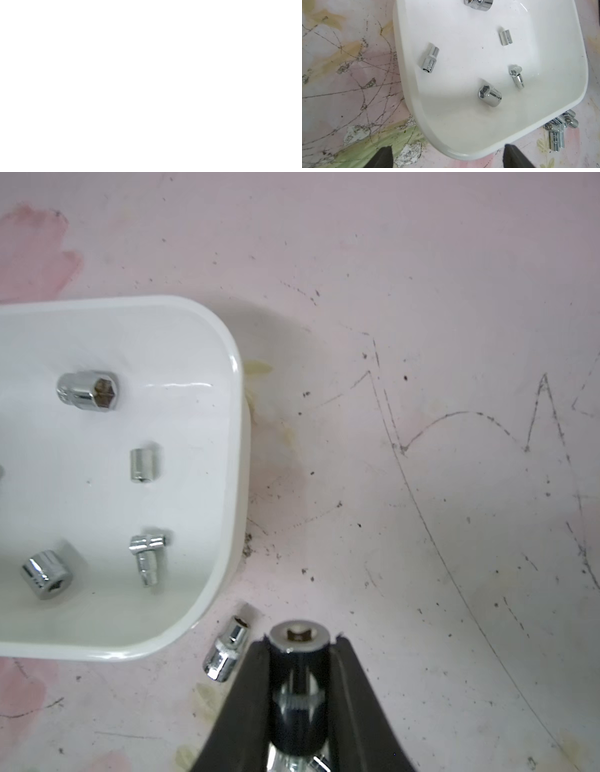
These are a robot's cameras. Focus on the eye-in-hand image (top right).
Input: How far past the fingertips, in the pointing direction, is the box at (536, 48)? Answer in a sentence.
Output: Along where the gripper points, the separation between its tips and the box at (536, 48) is 18.9 cm.
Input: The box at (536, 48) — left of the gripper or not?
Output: no
